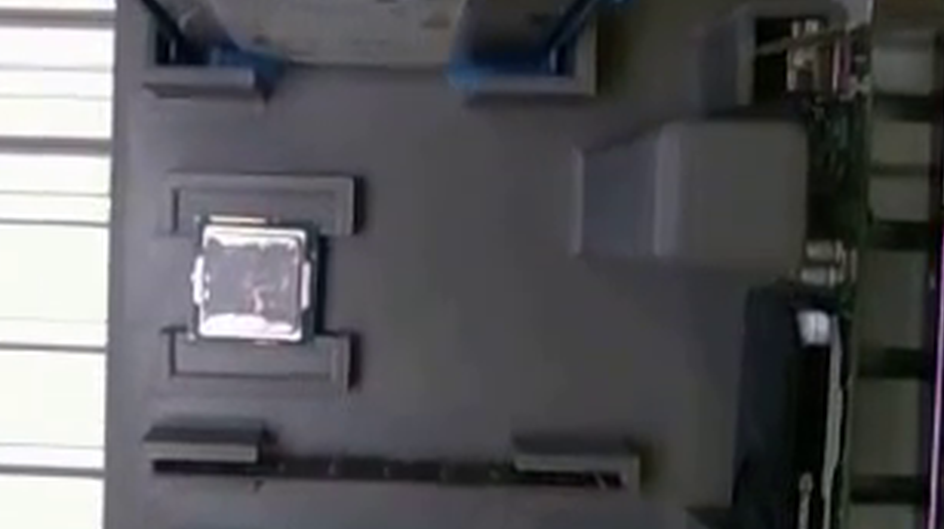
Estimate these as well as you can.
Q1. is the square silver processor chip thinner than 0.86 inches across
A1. No

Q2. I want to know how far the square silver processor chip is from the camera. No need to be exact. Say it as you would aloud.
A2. Fourteen inches

